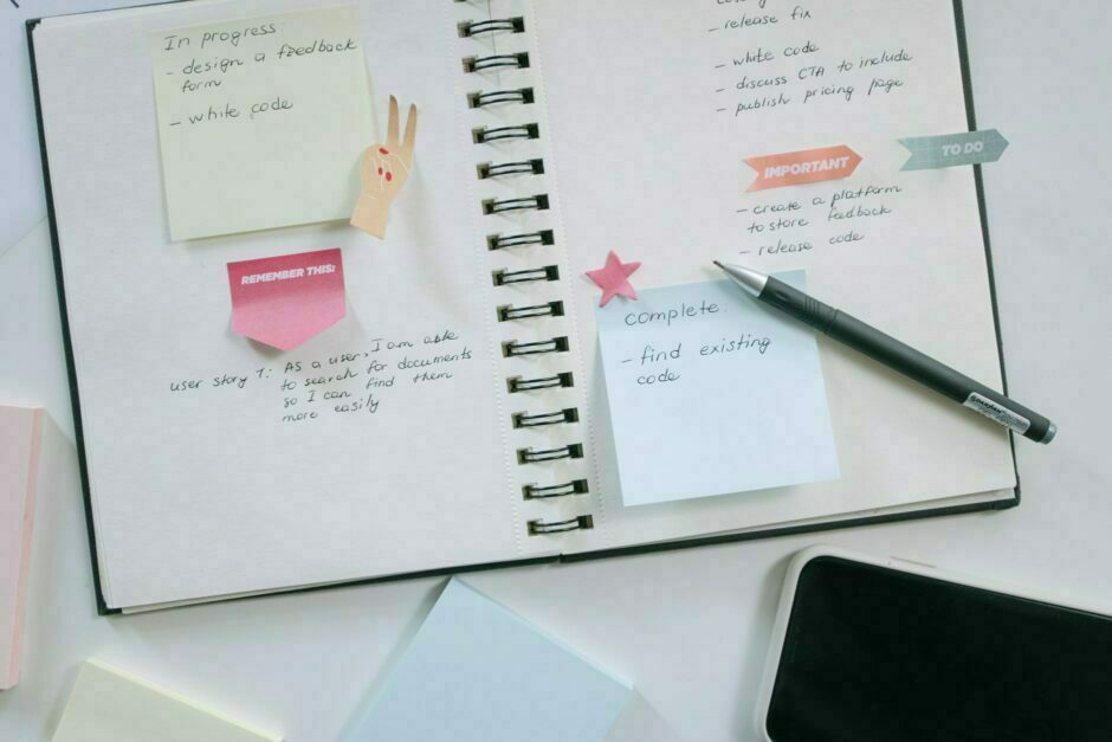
### From the camera, how far is the hand-shaped sticky note at <385, 174>? Reply in plain English.
363 mm.

### Distance of the yellow sticky note at <262, 121> from camera < 500 mm? Yes or no?
yes

### the camera and the metal spiral binding at <523, 275> more than 900 mm apart? Yes or no?
no

### How far does pixel <615, 546> lie from the point of view of this shot? Reply in plain English.
About 377 mm from the camera.

### what depth is the pink label sticker at <803, 167> at
Reply in plain English.
Close to 372 mm.

### Camera distance of pixel <1043, 634>? Reply in plain English.
It's 367 mm away.

